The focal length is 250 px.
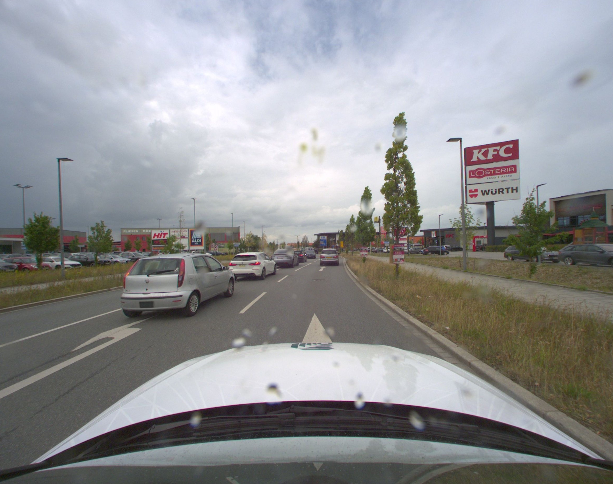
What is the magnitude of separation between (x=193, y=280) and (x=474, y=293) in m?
7.51

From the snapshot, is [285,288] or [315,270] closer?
[285,288]

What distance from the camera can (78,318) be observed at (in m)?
6.28

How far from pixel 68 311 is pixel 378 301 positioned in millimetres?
8870

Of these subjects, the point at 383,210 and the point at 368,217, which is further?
the point at 368,217

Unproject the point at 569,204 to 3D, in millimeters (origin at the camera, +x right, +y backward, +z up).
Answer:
(47092, -45324, 6699)

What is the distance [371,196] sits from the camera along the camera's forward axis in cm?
2218

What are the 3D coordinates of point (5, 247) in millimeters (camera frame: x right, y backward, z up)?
(-89983, -76536, -1714)

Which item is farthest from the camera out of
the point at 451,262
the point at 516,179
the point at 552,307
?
the point at 516,179

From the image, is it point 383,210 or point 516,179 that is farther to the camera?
point 516,179

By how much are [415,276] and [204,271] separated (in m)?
9.08

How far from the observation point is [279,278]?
13.5 m

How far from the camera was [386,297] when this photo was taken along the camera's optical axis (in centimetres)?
742

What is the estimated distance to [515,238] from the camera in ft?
46.7

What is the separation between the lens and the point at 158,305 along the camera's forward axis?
5594 mm

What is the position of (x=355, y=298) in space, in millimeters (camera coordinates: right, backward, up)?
(1519, -7781, -1721)

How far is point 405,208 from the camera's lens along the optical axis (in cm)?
1070

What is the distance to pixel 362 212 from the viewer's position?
2173 centimetres

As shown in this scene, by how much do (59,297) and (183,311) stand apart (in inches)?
291

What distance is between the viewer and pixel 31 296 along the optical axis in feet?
29.0

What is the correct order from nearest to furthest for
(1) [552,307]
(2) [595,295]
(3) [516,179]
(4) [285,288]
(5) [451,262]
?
(1) [552,307] < (2) [595,295] < (4) [285,288] < (5) [451,262] < (3) [516,179]

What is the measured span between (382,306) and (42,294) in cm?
1345

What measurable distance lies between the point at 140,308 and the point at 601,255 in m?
23.8
